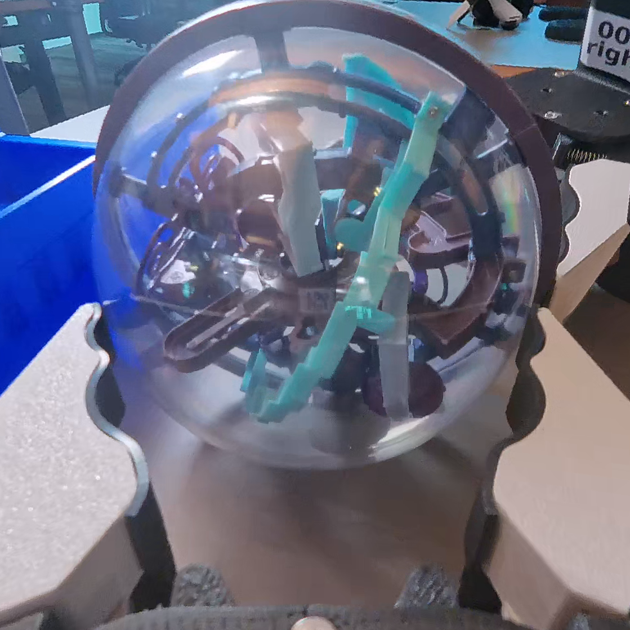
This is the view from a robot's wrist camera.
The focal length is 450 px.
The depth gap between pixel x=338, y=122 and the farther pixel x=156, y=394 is two centimetres.
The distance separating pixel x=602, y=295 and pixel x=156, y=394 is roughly thirty-one centimetres.
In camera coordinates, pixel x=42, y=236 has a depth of twenty centimetres.
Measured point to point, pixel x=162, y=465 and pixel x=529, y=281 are seventeen centimetres apart.
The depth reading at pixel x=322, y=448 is thirteen centimetres.
